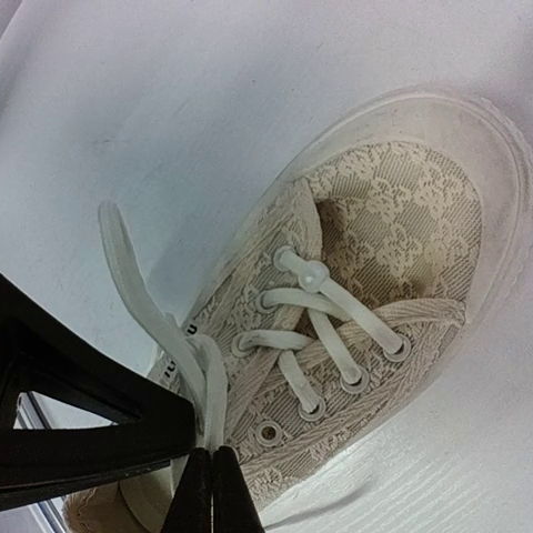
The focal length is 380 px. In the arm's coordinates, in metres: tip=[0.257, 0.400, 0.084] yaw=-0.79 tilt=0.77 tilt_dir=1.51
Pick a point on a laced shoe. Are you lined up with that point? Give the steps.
Laced shoe: at (400, 233)
Where the gripper would land if it went straight down: (262, 433)
Error right in the image ≈ 0.041 m
Error up in the image ≈ 0.064 m
Image right, in the arm's axes = (cos(yaw), sin(yaw)) = (cos(-0.79), sin(-0.79)) = (0.704, -0.710)
Image up, in the arm's axes = (-sin(yaw), cos(yaw)) = (0.710, 0.704)
Move = error right × image right + error up × image up = 0.041 × (0.704, -0.710) + 0.064 × (0.710, 0.704) = (0.074, 0.016) m
Goal = tip + move = (0.257, 0.400) + (0.074, 0.016) = (0.331, 0.416) m
Length of the move = √(0.074² + 0.016²) = 0.076 m
Lined up (within 0.02 m)? 0.076 ≥ 0.02, so no
